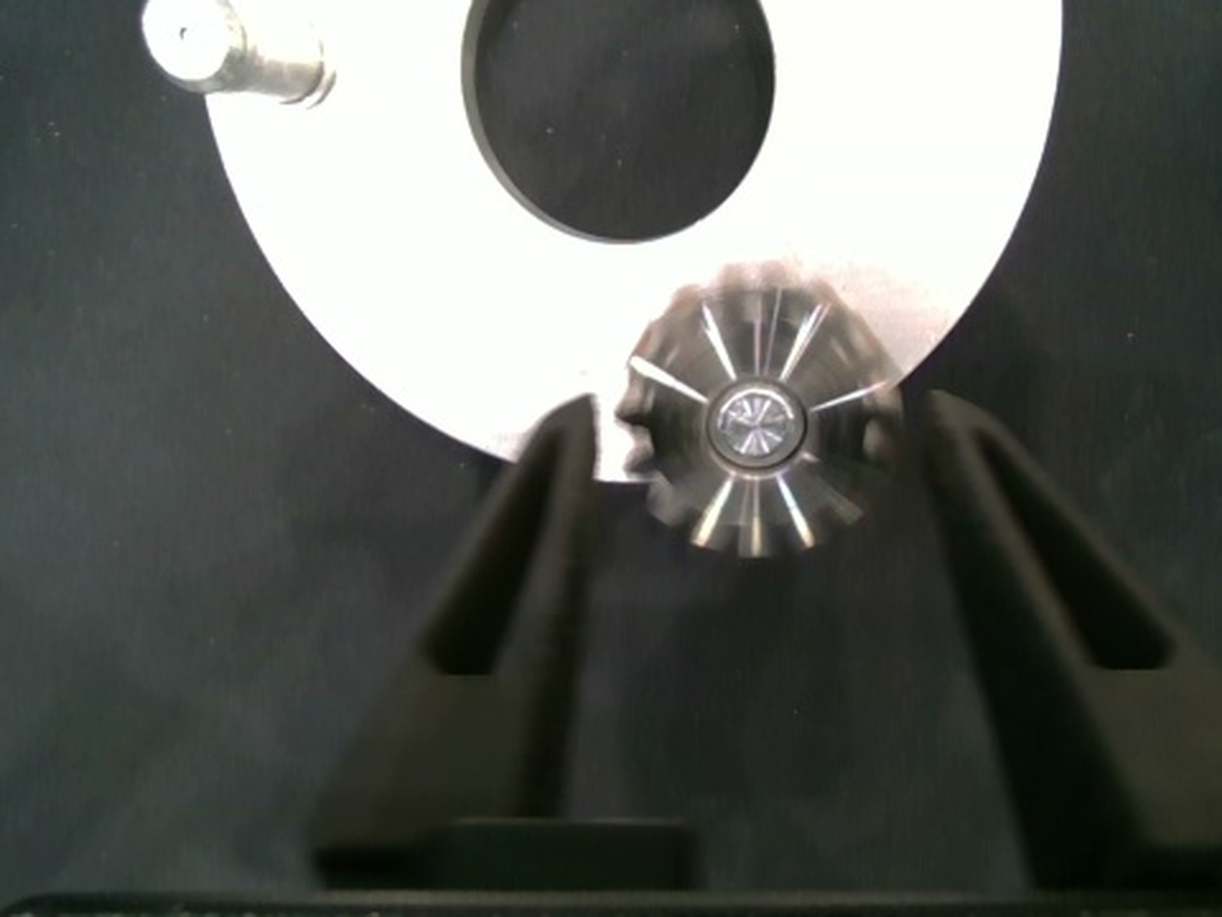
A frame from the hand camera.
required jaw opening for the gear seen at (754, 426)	4.1 cm.
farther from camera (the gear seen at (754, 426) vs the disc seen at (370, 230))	The disc.
